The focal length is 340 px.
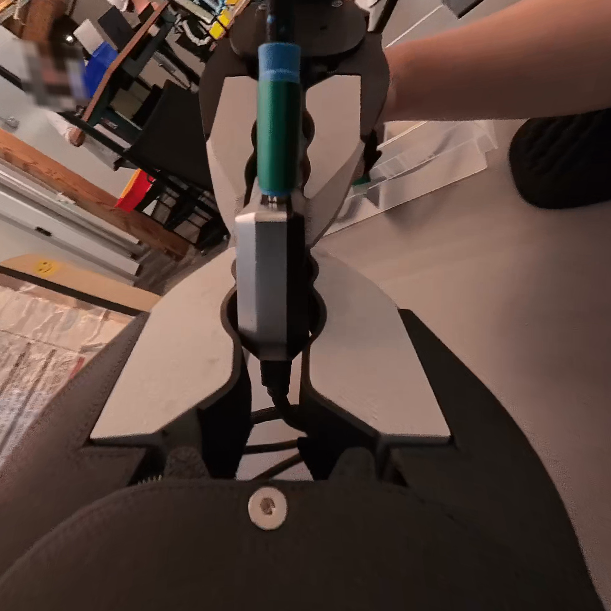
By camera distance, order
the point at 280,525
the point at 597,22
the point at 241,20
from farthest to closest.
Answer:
the point at 597,22, the point at 241,20, the point at 280,525

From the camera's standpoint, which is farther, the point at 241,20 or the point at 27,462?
the point at 241,20

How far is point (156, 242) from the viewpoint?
117.33 inches

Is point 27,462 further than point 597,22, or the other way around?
point 597,22

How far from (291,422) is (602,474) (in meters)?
0.225

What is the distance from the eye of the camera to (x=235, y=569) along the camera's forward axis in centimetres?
4.7

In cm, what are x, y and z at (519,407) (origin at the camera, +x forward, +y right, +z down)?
(27.1, 15.6, 7.2)

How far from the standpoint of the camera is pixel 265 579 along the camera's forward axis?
0.153 feet

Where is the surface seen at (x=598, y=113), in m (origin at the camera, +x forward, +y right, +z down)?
(0.301, 0.254, -0.171)

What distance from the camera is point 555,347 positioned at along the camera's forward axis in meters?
0.271

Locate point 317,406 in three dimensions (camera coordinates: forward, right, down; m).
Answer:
(0.072, 0.002, 0.020)

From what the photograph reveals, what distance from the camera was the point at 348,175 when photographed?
144mm

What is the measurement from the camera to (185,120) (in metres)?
1.013

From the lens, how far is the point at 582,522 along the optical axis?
0.228 meters

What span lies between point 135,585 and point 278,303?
0.179 ft

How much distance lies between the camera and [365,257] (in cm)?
44.6

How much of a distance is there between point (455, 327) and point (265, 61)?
0.995 ft

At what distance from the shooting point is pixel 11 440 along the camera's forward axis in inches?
13.25

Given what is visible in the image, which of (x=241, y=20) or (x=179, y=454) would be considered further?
(x=241, y=20)

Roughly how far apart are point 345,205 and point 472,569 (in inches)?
17.37

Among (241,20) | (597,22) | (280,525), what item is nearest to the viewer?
(280,525)

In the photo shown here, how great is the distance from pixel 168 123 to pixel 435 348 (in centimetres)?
115.4
